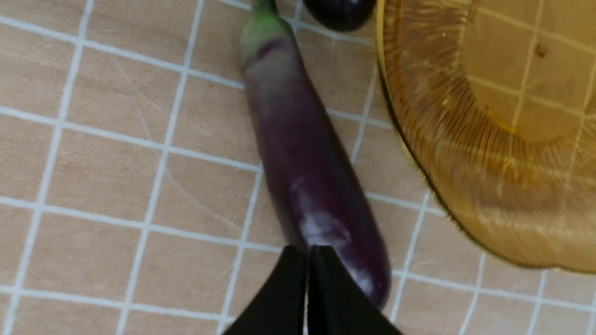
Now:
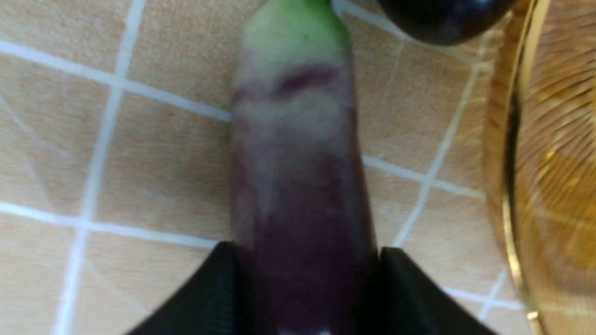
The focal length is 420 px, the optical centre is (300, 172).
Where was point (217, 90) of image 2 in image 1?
[234, 71]
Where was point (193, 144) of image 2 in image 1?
[224, 101]
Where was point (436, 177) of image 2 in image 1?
[367, 116]
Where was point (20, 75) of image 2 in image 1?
[139, 68]
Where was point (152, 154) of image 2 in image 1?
[203, 107]
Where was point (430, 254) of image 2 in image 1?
[375, 168]
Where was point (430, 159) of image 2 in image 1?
[363, 107]
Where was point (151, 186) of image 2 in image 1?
[203, 125]
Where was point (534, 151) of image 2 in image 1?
[430, 99]
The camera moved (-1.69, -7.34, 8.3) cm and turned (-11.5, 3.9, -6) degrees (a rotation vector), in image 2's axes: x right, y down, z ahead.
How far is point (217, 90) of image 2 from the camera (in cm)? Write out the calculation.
Match in image 1: (234, 71)
Lens distortion: small
Corrected for the turn = (234, 71) rotated by (11.5, -3.9, 6) degrees = (215, -35)
Shift in y = -35 - 90 = -125 px
Pixels from centre = -35 - 172 = -207 px
Depth = (focal length * move down - pixels from centre * move ahead) / shift = (420 * (-7.34) - (-207) * 8.3) / (-125) = (-3082.8 - (-1718.1)) / (-125) = -1364.7 / (-125) = 10.9 cm
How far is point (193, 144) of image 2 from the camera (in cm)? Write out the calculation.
Match in image 1: (224, 101)
Lens distortion: small
Corrected for the turn = (224, 101) rotated by (11.5, -3.9, 6) degrees = (202, -2)
Shift in y = -2 - 144 = -146 px
Pixels from centre = -2 - 172 = -174 px
Depth = (focal length * move down - pixels from centre * move ahead) / shift = (420 * (-7.34) - (-174) * 8.3) / (-146) = (-3082.8 - (-1444.2)) / (-146) = -1638.6 / (-146) = 11.2 cm
